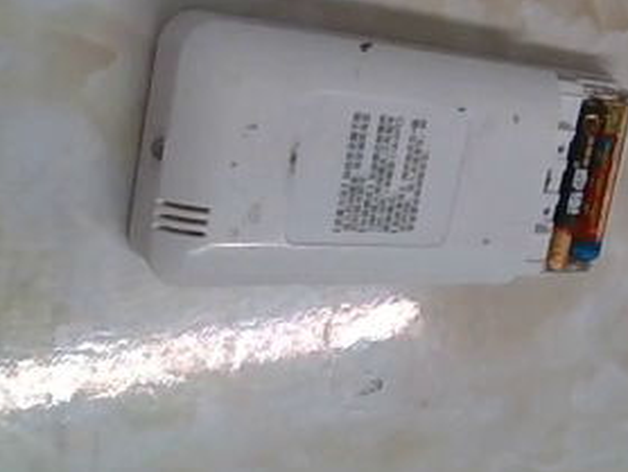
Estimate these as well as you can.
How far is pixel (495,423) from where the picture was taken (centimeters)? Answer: 25.2 centimeters
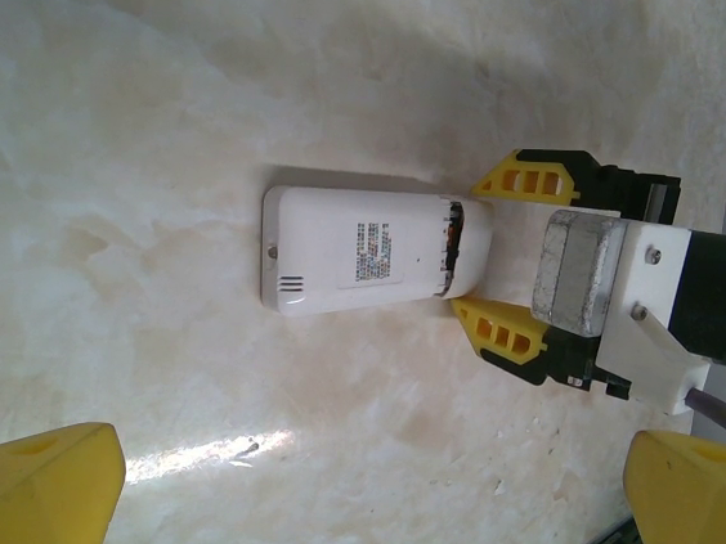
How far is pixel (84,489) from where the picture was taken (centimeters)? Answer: 8.4 centimeters
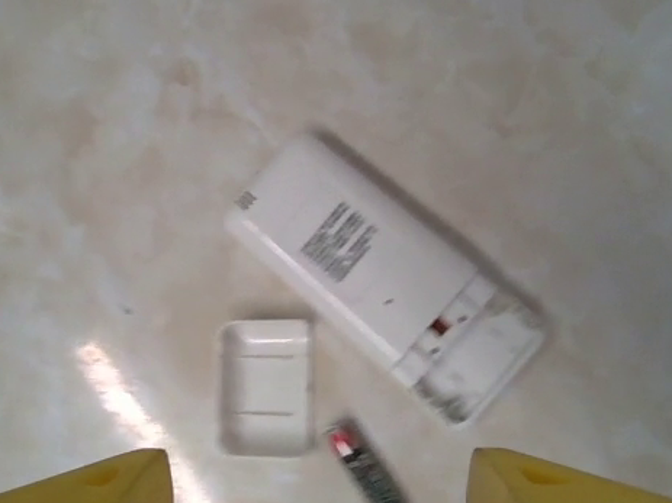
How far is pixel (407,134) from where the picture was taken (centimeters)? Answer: 24.4 centimeters
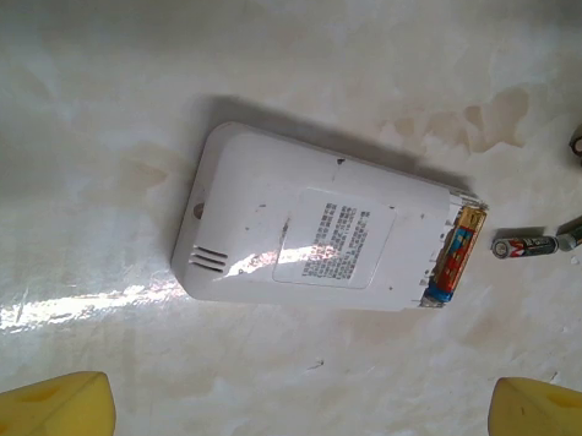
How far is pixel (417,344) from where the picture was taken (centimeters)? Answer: 23.0 centimeters
